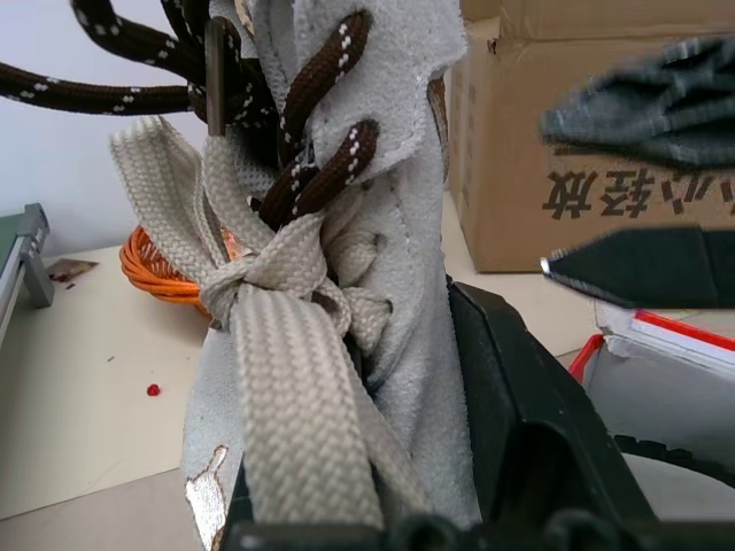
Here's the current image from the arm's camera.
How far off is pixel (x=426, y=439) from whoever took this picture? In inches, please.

2.9

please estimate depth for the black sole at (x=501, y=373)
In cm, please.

6.7

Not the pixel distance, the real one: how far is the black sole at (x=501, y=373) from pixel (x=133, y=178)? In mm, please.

65

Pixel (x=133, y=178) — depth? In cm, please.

7.2

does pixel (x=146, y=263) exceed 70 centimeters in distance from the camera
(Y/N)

N

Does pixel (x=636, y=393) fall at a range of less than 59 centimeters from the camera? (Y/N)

Y

